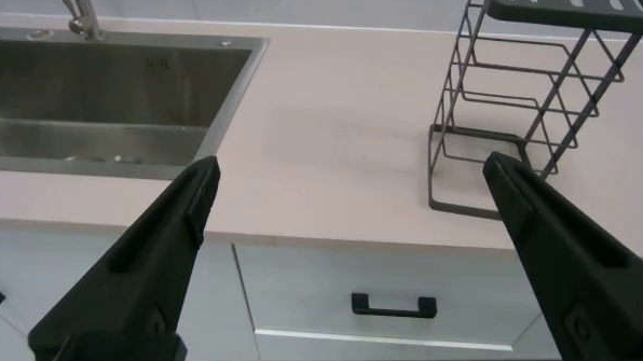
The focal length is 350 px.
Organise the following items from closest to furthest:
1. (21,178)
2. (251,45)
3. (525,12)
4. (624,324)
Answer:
(624,324) → (525,12) → (21,178) → (251,45)

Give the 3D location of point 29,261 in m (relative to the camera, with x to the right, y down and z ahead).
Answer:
(-0.318, 0.089, 0.392)

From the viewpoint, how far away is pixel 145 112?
2.270ft

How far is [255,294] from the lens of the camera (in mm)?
408

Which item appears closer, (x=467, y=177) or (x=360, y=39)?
(x=467, y=177)

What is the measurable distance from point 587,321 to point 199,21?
31.74 inches

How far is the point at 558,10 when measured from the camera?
0.233 metres

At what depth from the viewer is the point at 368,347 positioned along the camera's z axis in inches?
18.87

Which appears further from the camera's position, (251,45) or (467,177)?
(251,45)

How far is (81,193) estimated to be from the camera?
1.162 ft

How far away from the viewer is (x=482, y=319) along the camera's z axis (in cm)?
42.1

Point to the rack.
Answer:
[541, 108]

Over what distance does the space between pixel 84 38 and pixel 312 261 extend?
60.7cm

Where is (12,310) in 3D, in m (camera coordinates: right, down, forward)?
(-0.406, 0.172, 0.472)

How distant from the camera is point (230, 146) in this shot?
0.414 meters

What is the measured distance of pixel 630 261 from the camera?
7.7cm

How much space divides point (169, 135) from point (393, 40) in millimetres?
466

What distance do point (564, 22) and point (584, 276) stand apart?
23.7 centimetres
